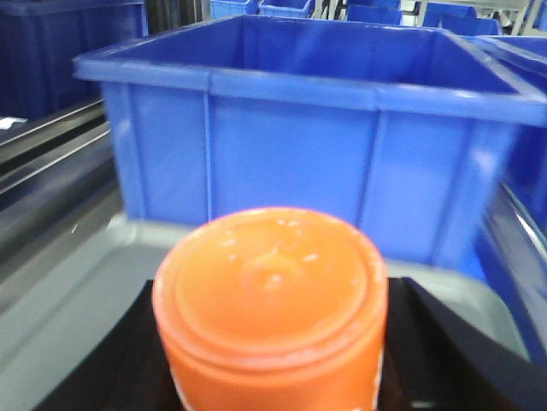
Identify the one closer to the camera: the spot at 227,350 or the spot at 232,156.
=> spot at 227,350
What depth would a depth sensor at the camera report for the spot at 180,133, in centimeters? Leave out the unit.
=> 36.8
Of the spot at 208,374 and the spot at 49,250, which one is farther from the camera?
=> spot at 49,250
